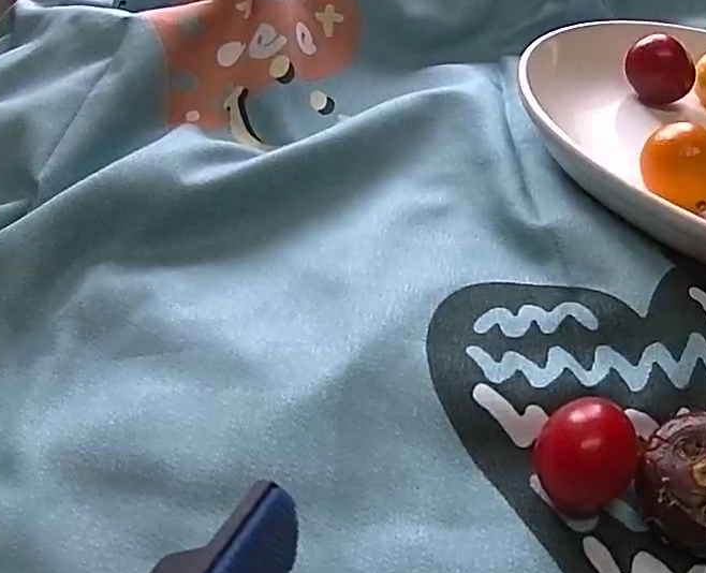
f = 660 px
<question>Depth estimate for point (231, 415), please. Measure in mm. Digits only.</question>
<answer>189</answer>
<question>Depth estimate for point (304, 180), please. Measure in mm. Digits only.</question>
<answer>267</answer>
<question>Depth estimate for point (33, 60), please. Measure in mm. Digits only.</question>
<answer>310</answer>
